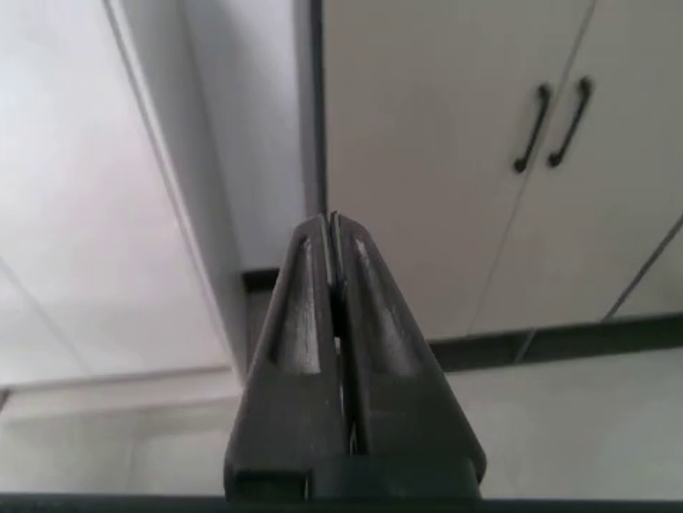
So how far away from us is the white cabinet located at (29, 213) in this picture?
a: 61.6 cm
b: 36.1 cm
a
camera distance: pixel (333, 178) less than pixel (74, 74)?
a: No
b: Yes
a
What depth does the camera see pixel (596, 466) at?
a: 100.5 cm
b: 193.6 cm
a
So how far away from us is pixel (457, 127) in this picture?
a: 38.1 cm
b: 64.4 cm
b
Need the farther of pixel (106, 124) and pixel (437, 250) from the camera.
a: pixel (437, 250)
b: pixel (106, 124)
a
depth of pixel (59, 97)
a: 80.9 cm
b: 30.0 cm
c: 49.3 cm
c
